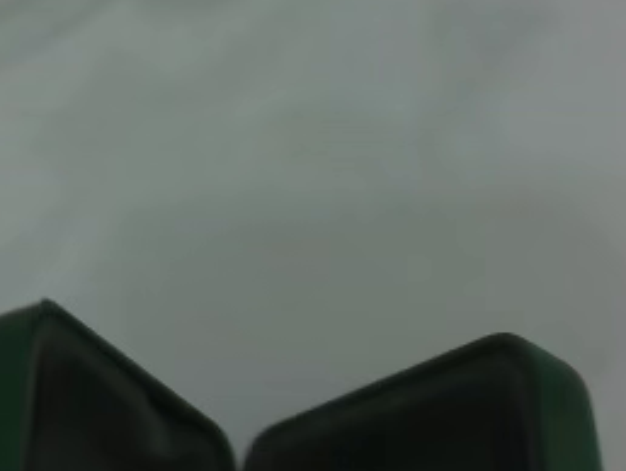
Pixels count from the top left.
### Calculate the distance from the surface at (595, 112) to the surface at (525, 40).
Roughly 24 mm.

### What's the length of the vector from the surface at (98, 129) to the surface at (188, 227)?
Roughly 35 mm.

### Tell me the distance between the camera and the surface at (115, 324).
Roughly 300 mm.

